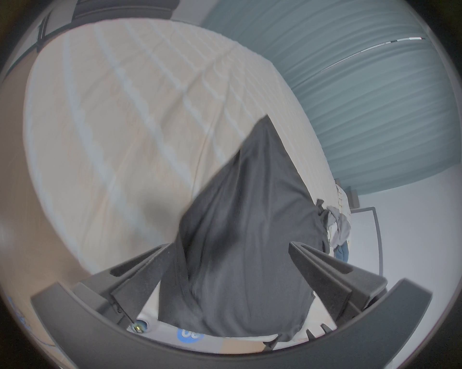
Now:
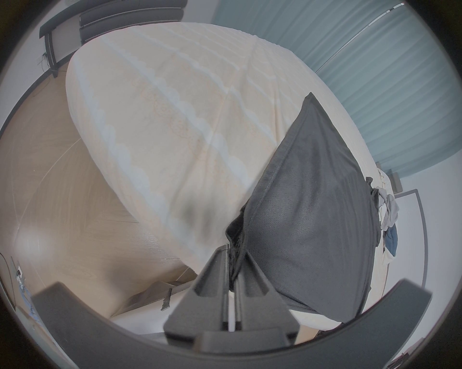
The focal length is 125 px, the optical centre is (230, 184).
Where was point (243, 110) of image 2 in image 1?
[158, 145]
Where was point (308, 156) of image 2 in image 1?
[229, 194]
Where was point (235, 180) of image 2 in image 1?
[132, 227]
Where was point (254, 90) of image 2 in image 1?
[185, 116]
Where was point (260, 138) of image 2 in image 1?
[169, 178]
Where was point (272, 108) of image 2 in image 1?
[200, 138]
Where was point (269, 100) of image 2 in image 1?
[200, 127]
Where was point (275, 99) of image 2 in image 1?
[210, 125]
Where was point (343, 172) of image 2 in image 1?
[280, 203]
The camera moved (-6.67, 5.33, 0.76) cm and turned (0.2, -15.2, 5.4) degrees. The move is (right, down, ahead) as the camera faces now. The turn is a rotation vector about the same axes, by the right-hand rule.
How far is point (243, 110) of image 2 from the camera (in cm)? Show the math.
In image 1: (158, 145)
Lens distortion: too large to triangulate
Depth ≈ 14.1 cm
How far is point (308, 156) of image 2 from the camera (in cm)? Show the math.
In image 1: (229, 194)
Lens distortion: too large to triangulate
Depth ≈ 16.2 cm
